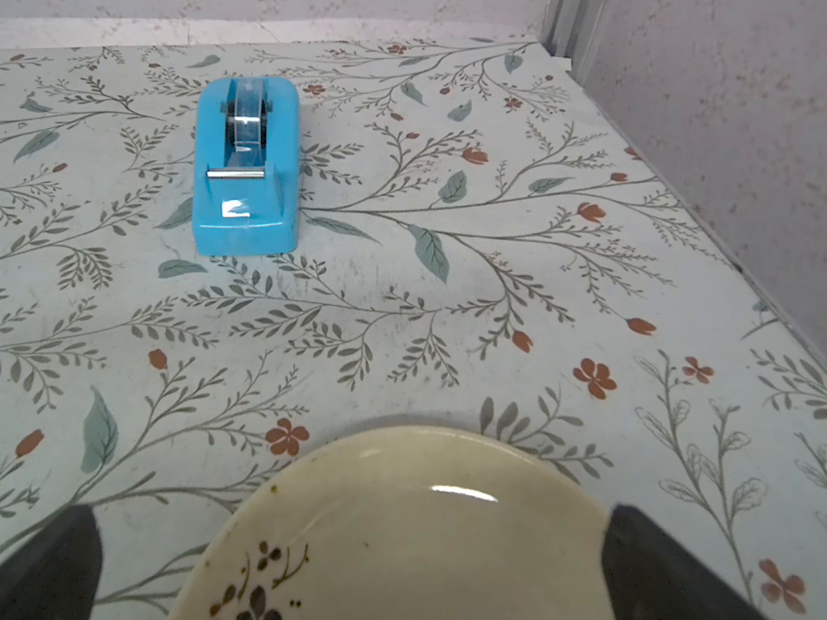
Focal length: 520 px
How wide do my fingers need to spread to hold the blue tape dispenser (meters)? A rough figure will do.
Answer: 0.05 m
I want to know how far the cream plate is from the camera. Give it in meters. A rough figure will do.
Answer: 0.16 m
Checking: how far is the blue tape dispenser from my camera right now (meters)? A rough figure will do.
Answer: 0.24 m
